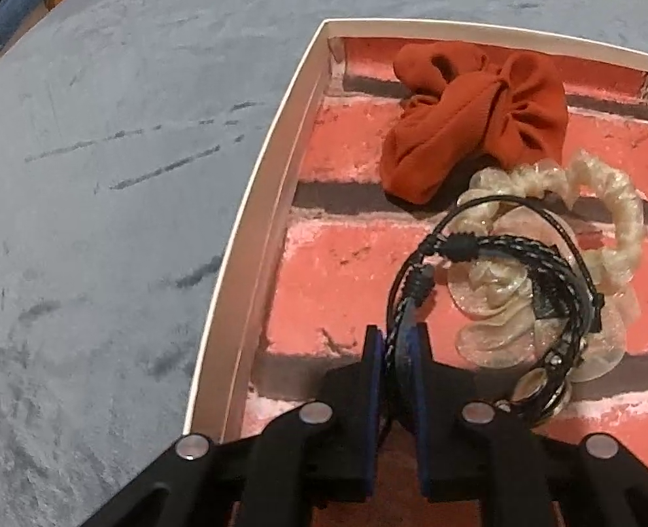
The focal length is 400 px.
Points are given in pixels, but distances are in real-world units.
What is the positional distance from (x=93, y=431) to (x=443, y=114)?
179 millimetres

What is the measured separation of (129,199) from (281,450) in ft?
0.549

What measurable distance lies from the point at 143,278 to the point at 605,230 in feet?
0.662

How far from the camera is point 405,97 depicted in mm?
199

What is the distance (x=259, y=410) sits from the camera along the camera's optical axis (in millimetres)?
128

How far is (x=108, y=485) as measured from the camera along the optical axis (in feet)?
0.394

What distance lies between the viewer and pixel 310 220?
166 millimetres

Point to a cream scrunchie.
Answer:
(614, 203)

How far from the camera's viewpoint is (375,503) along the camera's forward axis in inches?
4.28

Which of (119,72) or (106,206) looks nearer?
(106,206)

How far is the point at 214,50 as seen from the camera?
0.854ft

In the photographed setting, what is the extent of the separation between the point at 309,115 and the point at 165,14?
0.882ft

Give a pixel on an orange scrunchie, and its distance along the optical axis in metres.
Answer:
(470, 121), 0.123 metres

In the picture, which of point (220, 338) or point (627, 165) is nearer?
point (220, 338)

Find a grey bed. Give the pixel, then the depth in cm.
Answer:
[66,194], 20.5 cm

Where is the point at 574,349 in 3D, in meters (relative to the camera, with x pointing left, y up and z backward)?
(-0.071, -0.027, -0.098)

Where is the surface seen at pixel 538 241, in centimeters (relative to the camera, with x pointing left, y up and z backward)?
(-6.5, 0.6, -11.0)

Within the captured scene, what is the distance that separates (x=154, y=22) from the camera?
1.042 feet

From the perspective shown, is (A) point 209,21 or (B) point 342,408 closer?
(B) point 342,408

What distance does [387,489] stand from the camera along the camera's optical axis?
110 mm

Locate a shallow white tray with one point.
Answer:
(235, 259)
